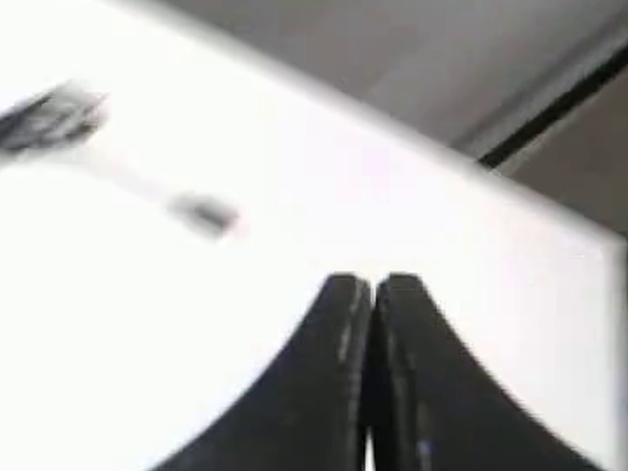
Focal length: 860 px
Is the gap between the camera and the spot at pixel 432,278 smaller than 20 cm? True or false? false
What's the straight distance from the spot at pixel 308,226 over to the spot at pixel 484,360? approx. 12.0 cm
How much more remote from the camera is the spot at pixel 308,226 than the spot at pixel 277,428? approx. 37.9 cm
